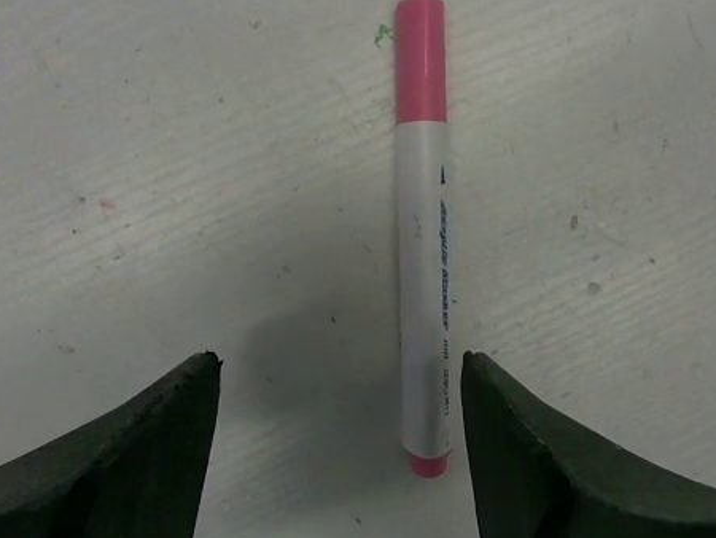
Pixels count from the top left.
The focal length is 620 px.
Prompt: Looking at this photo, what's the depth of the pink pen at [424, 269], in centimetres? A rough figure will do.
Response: Maybe 16 centimetres.

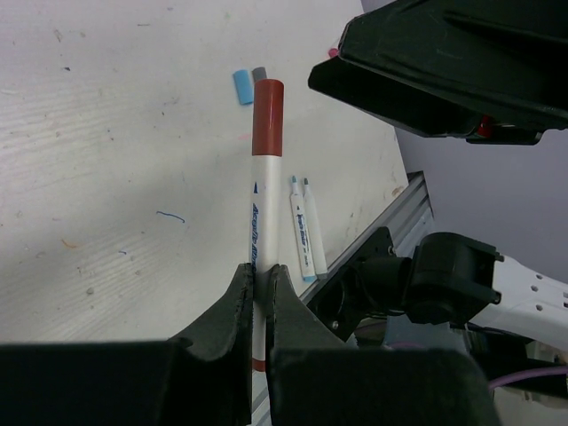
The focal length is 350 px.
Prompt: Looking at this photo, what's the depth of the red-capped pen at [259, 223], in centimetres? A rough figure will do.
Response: Maybe 14 centimetres.

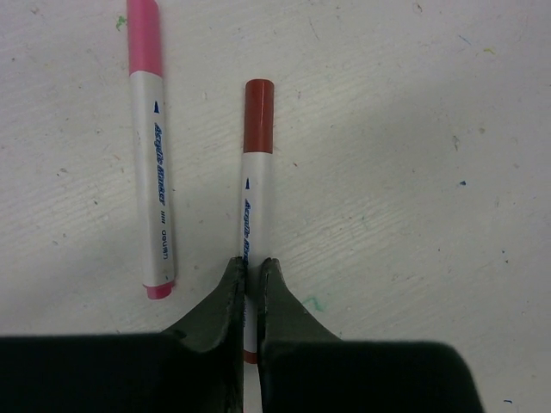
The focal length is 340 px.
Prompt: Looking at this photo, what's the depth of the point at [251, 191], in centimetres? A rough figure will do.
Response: Maybe 14 centimetres.

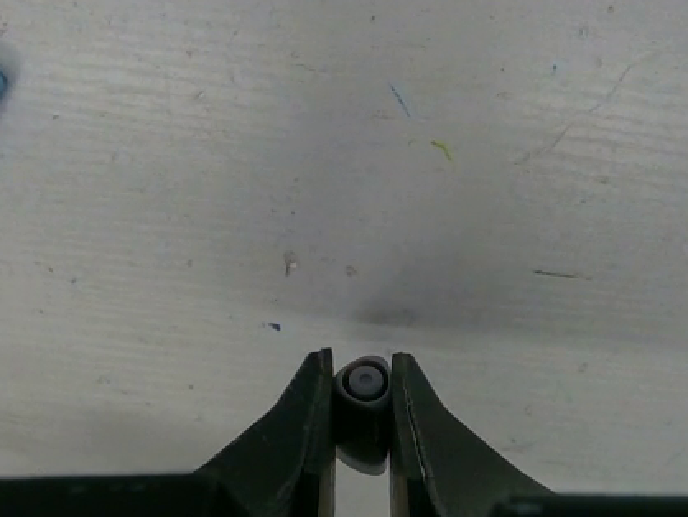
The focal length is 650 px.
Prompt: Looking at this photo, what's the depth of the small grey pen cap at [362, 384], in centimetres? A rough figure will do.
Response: Maybe 13 centimetres.

